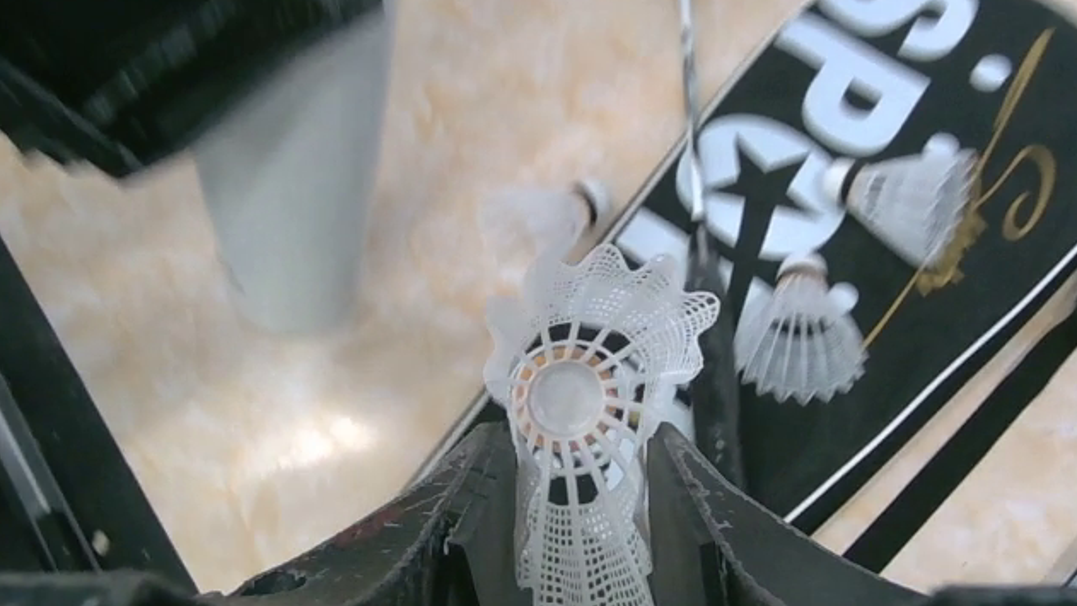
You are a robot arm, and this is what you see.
Q1. Horizontally speaking, is the white tube between the black racket handle and the left edge of the image?
A1. yes

Q2. If the white tube were stacked directly on top of the black racket handle, which way would the white tube have to shift sideways in the image: left or right?
A2. right

Q3. If the white tube and the black racket handle were slid sideways until both sat on one line of sight from the camera, which would be hidden behind the other, the black racket handle or the white tube?
A3. the black racket handle

Q4. If this scene were split into depth-ordered layers for compositing, would the layer for the white tube sit below the layer for the white shuttlecock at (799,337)?
A4. no

Q5. Working up from the photo's lower edge, would the black racket handle be met later than the white tube?
A5. no

Q6. After a horizontal flip of this frame, like a selfie preview, where would the white shuttlecock appear: left or right?
A6. left

